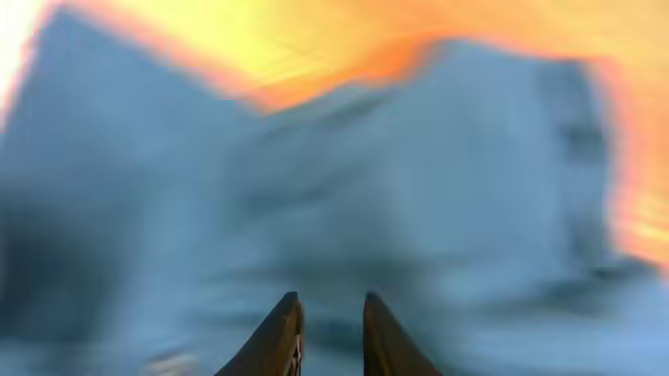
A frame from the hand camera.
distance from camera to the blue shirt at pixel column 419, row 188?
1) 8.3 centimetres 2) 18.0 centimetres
2) 18.0 centimetres

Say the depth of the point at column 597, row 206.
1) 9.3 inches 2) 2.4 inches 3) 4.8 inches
1) 9.3 inches

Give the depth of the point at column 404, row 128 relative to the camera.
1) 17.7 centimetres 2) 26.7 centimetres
1) 17.7 centimetres

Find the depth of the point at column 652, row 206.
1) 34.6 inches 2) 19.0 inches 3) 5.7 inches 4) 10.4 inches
4) 10.4 inches

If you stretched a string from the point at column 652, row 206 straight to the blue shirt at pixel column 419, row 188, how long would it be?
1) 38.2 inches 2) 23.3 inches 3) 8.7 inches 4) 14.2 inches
3) 8.7 inches

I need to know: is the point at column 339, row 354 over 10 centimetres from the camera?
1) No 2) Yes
2) Yes

